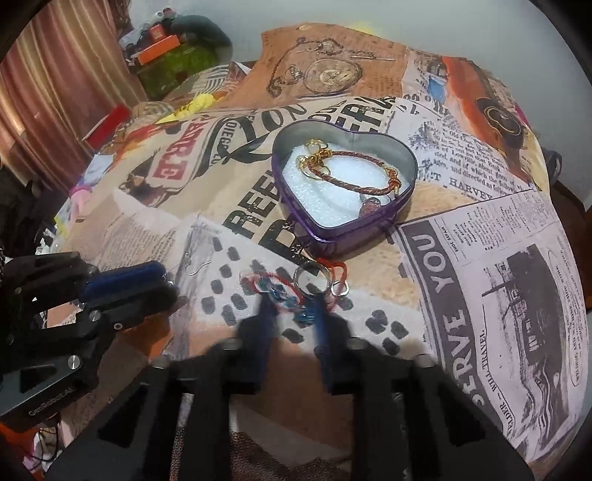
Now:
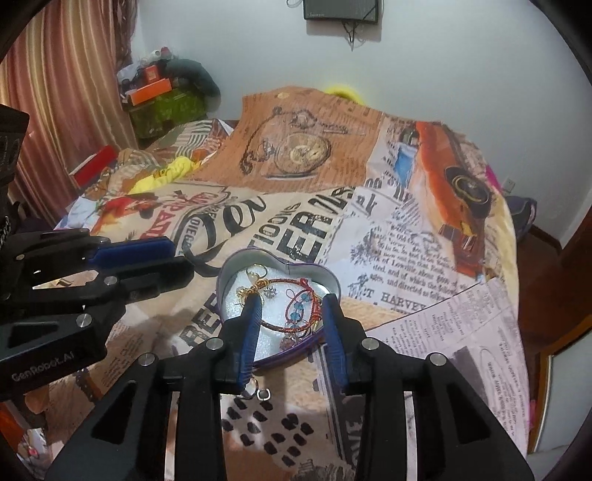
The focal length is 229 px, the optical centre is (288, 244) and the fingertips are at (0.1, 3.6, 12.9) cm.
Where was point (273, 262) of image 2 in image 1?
[334, 136]
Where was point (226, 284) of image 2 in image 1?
[280, 161]
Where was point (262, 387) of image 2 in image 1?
[337, 278]
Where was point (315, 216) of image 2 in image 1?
[366, 107]
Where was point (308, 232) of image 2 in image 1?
[361, 120]
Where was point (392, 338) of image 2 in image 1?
[469, 223]
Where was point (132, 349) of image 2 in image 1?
[162, 250]
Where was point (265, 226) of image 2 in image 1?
[314, 115]
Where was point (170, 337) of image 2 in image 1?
[211, 227]
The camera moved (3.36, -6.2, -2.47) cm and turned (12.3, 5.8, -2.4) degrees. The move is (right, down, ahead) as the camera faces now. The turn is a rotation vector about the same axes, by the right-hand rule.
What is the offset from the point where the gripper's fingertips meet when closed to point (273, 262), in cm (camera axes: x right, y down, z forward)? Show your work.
Same point in image 1: (334, 136)
Lens distortion: too large to triangulate
Depth ~ 20.0 cm
Right of the camera = (x - centre x) * depth / focal length = (273 - 288) * 20.0 / 229 = -1.3 cm
Down from the camera = (y - centre y) * depth / focal length = (262 - 244) * 20.0 / 229 = 1.6 cm
From the fingertips = (right, down, depth) - fingertips = (-1.3, 1.6, 20.0) - (0.1, 3.6, 12.9) = (-1.4, -2.0, 7.1) cm
Between the fingers? no
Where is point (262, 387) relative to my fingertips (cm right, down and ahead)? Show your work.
Same point in image 1: (337, 278)
Lens distortion: too large to triangulate
Depth ~ 15.0 cm
Right of the camera ~ -2.0 cm
Down from the camera ~ 11.0 cm
From the fingertips = (right, down, depth) - fingertips = (-2.0, 11.0, 15.0) - (0.1, 3.6, 12.9) = (-2.1, 7.4, 2.1) cm
Between the fingers? no
